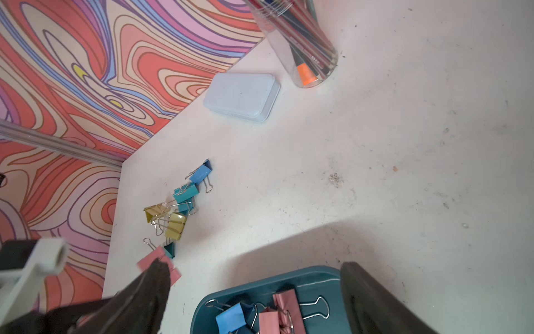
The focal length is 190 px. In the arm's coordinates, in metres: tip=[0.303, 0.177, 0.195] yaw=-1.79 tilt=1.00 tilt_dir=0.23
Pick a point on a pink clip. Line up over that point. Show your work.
Pink clip: pixel (286, 303)
Spot straight below the gripper: (327, 262)
Gap right in the image ≈ -0.069 m
Gap up in the image ≈ -0.048 m
Image right, in the arm's axes = (cos(yaw), sin(yaw)) = (cos(-1.79), sin(-1.79)) = (-0.217, -0.976)
Image up, in the arm's axes = (-sin(yaw), cos(yaw)) = (0.976, -0.217)
Move = gap right × image right + gap up × image up = -0.069 × (-0.217, -0.976) + (-0.048) × (0.976, -0.217) = (-0.032, 0.078) m
Goal = tip + move = (0.303, 0.177) + (-0.032, 0.078) = (0.271, 0.255) m
Distance to move = √((-0.032)² + 0.078²) = 0.084 m
Lined up to begin with (within 0.02 m)? 0.084 ≥ 0.02, so no
